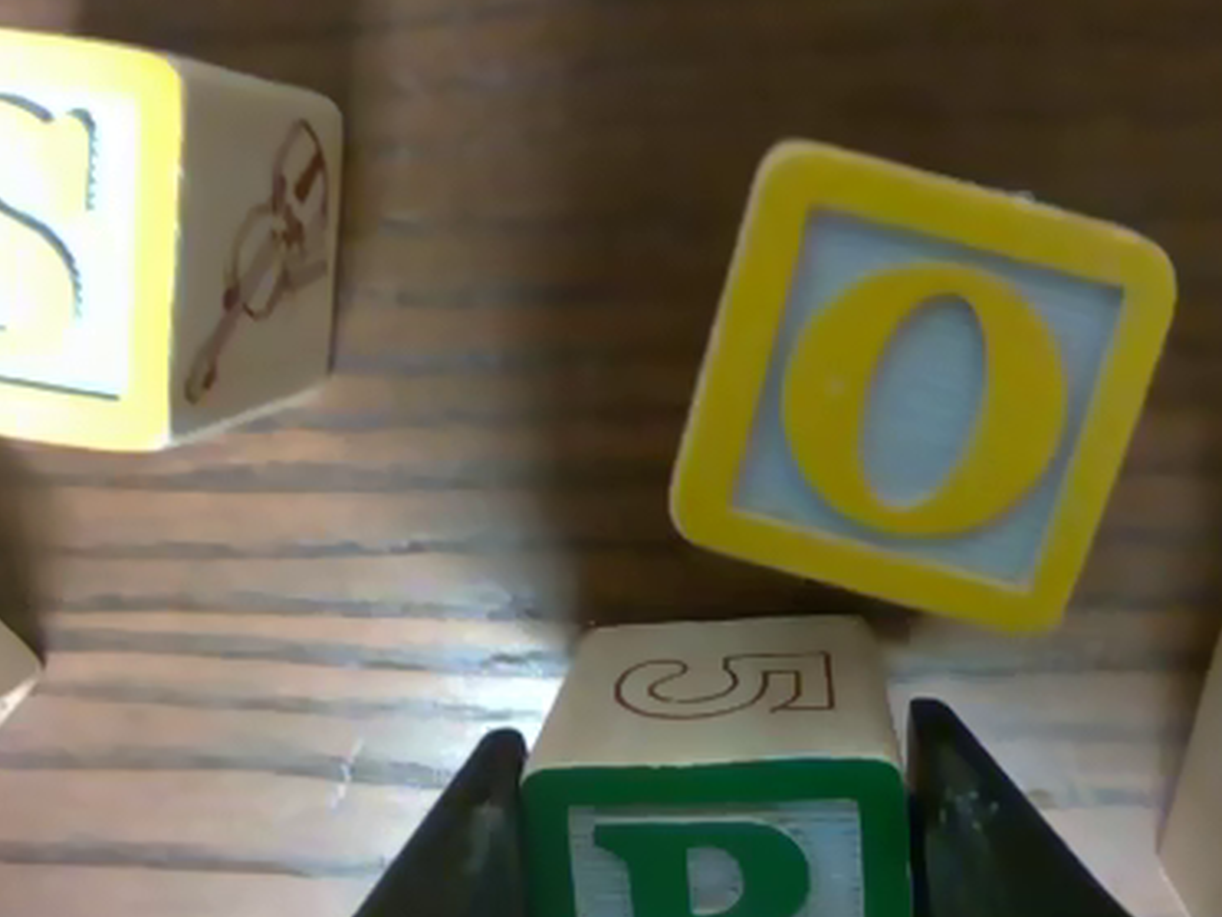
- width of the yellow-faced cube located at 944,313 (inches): 1
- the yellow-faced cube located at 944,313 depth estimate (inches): 3
